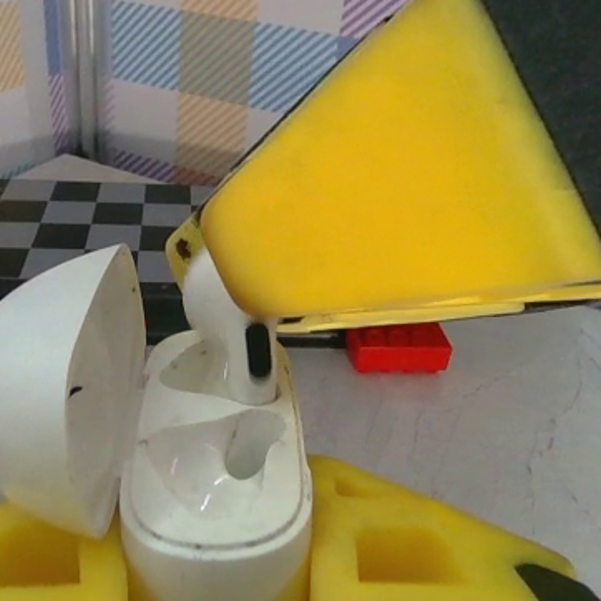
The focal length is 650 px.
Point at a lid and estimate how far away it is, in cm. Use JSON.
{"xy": [52, 361], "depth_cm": 6.2}
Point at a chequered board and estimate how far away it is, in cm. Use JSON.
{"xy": [45, 223], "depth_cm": 51.3}
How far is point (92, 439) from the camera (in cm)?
6.5
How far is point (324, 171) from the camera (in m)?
0.070
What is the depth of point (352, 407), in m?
0.412
